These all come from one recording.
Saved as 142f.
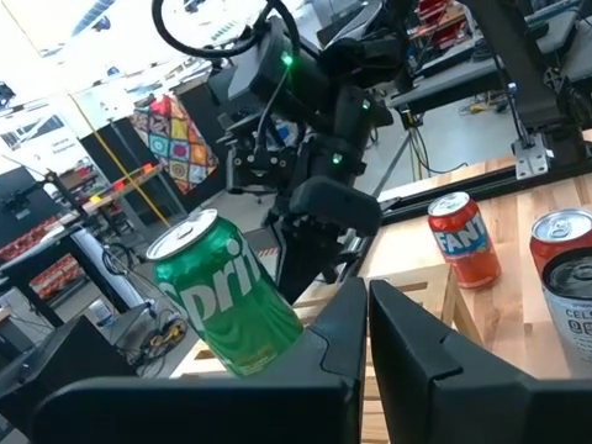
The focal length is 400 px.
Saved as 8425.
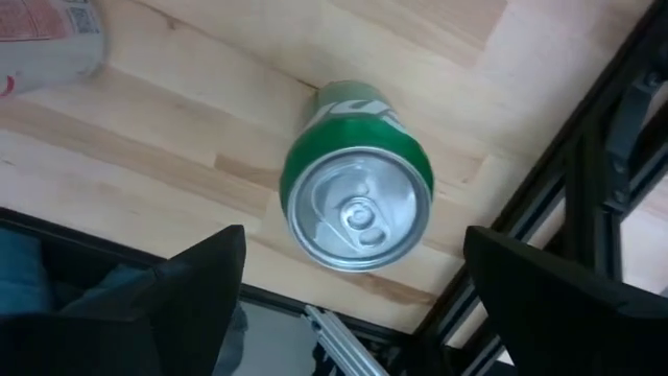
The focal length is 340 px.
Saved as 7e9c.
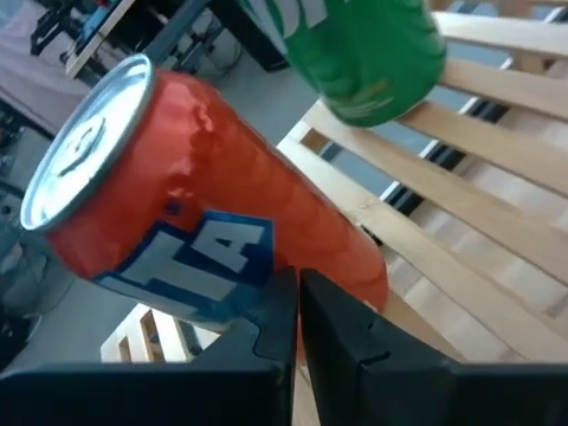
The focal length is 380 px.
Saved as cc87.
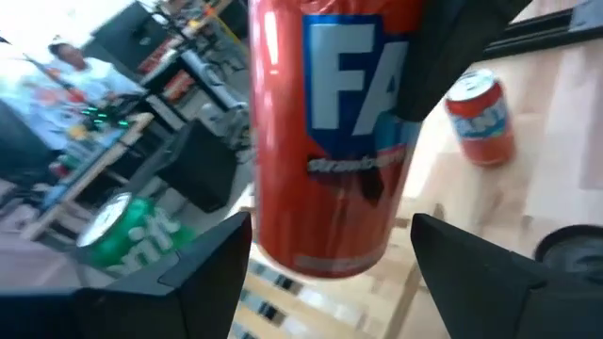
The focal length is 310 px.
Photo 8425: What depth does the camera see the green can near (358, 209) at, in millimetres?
127 millimetres

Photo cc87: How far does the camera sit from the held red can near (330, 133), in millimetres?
93 millimetres

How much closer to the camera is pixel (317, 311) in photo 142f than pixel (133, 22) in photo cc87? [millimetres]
2432 millimetres

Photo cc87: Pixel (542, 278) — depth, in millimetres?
61 millimetres

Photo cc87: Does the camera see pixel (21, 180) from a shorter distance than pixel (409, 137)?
nope

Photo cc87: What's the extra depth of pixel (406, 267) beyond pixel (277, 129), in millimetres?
112 millimetres

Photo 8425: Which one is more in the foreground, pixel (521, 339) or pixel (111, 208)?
pixel (521, 339)

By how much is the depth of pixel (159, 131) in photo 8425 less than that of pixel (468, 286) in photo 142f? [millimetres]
270 millimetres

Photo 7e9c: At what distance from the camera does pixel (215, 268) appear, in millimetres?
105 millimetres

